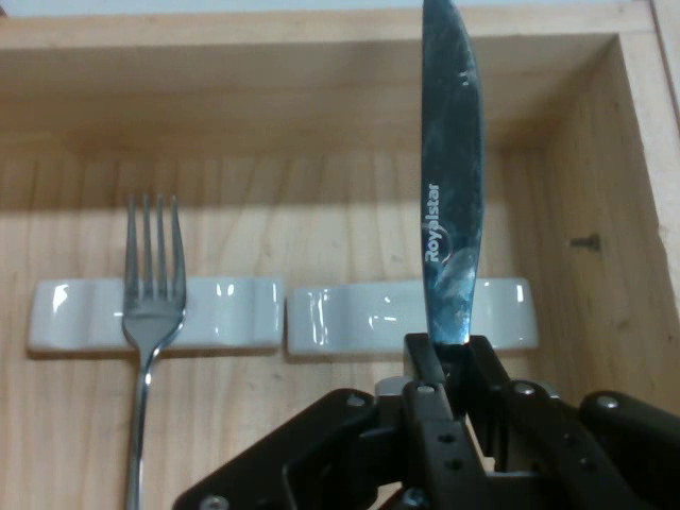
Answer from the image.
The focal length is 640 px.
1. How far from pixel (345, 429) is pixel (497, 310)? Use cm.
Approximately 19.3 cm.
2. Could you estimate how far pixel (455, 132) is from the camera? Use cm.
Approximately 17.4 cm.
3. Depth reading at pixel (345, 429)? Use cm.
Approximately 12.4 cm.
